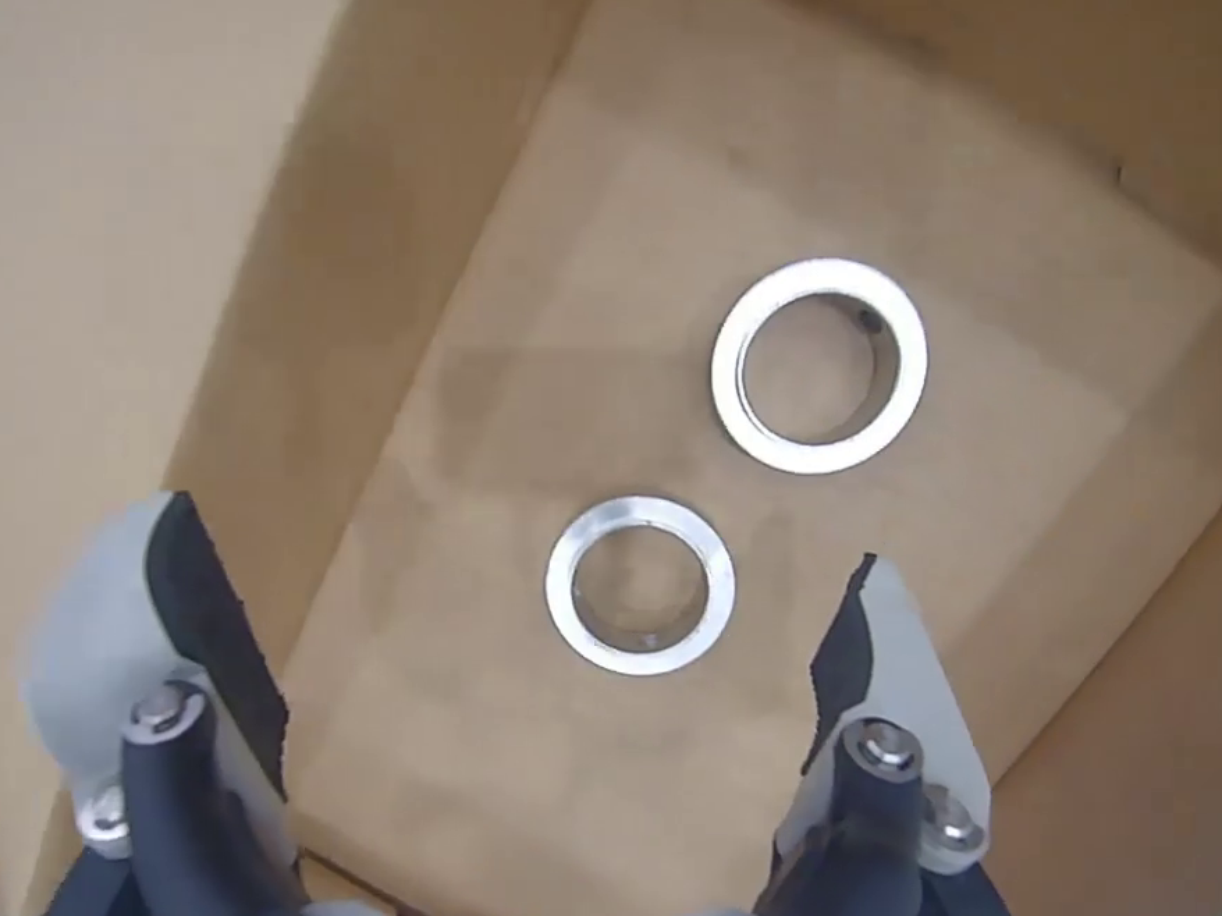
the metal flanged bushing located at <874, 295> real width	4.9cm
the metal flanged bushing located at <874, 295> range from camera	15.0cm
